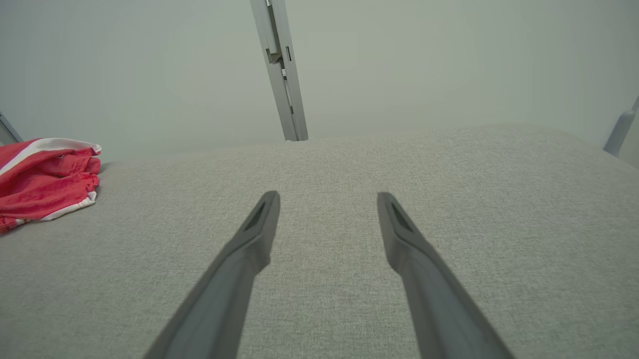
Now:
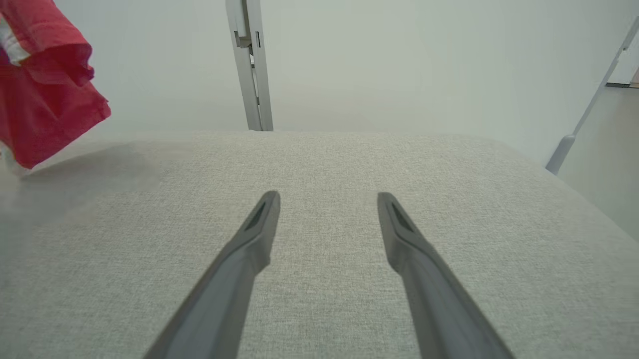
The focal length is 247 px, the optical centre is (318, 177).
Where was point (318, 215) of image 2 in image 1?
[369, 217]
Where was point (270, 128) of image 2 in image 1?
[306, 136]
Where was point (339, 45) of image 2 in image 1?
[367, 47]
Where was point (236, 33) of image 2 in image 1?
[268, 50]
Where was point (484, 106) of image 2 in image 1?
[528, 90]
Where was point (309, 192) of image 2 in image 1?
[357, 196]
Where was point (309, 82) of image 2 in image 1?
[340, 88]
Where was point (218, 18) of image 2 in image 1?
[250, 38]
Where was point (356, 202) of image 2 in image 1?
[405, 202]
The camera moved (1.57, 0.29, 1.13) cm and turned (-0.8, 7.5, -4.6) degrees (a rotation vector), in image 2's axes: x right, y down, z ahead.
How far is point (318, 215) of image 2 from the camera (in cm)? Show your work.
In image 1: (369, 217)
Lens distortion: small
Without the rotation = (369, 217) rotated by (0.8, -7.5, 4.6) degrees = (333, 215)
Shift in x = 333 - 318 = 15 px
Pixels from centre = 333 - 318 = 15 px
Depth = (focal length × move right - pixels from centre × move ahead) / shift = (247 × 1.57 - 15 × 1.13) / 15 = (387.79 - 16.95) / 15 = 370.84 / 15 = 24.7 cm
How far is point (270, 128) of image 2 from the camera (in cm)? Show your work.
In image 1: (306, 136)
Lens distortion: small
Without the rotation = (306, 136) rotated by (0.8, -7.5, 4.6) degrees = (277, 130)
Shift in x = 277 - 270 = 7 px, too small to triangulate
Depth ≈ 75.2 cm
